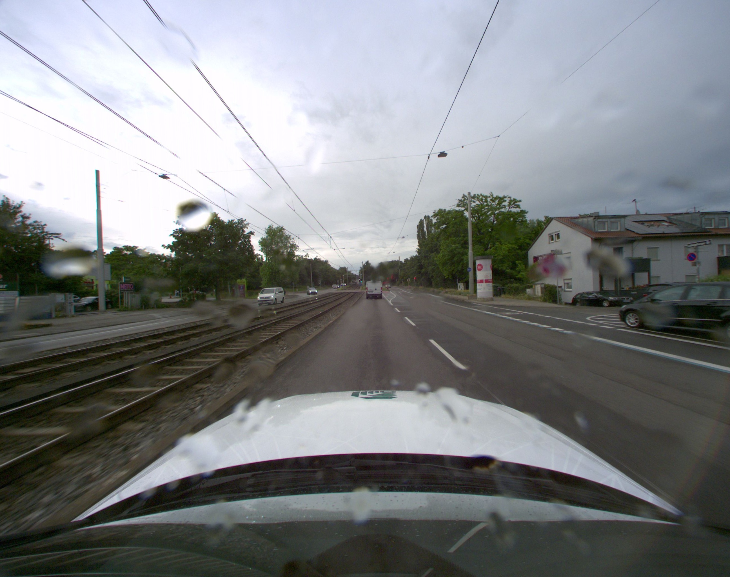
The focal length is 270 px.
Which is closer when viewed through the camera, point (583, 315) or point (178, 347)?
point (178, 347)

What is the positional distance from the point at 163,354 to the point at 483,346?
8.50m

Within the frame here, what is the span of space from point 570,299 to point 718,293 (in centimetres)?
2415

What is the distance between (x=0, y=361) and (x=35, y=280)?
35.8m

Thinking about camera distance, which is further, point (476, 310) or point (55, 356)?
point (476, 310)

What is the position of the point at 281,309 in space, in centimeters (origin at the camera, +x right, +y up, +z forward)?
(-750, -191, 2317)

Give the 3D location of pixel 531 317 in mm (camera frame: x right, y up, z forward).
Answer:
(7820, -1471, 13245)

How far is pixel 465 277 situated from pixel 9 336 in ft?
144

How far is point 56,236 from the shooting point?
32.3m

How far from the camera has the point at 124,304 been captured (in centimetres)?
2710

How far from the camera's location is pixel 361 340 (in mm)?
8281

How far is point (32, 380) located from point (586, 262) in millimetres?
34706

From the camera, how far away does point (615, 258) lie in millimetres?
25561

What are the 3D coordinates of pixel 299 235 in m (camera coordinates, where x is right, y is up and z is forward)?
(-7.37, 5.32, 28.55)

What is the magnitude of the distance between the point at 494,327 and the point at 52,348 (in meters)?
15.7

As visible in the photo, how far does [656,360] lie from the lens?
220 inches

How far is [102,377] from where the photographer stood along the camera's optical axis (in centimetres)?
543

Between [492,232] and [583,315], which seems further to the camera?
[492,232]

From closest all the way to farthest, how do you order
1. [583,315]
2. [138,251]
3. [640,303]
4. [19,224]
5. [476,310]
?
[640,303], [583,315], [476,310], [19,224], [138,251]

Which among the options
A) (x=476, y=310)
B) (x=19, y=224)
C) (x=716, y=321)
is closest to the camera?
(x=716, y=321)

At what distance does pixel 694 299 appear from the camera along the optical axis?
7877 mm

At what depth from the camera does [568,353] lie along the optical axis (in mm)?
6299

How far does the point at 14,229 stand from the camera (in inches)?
1186
